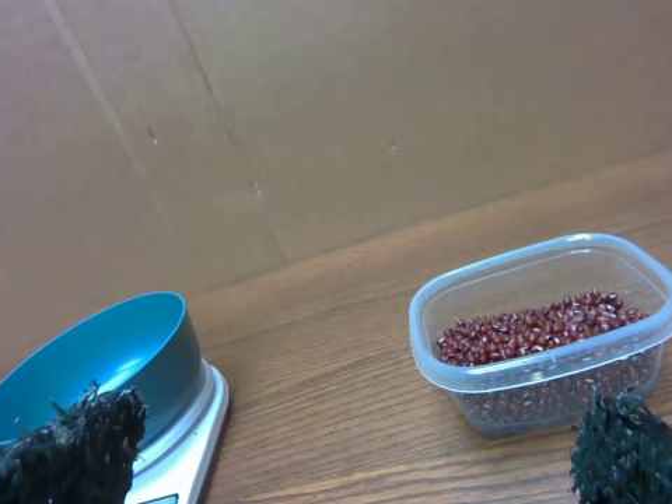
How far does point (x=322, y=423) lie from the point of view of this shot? ~36.2cm
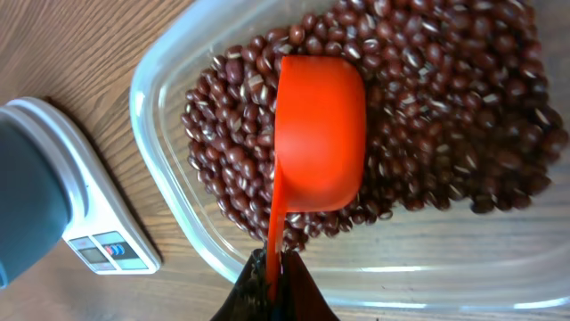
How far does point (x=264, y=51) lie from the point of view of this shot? ~11.5cm
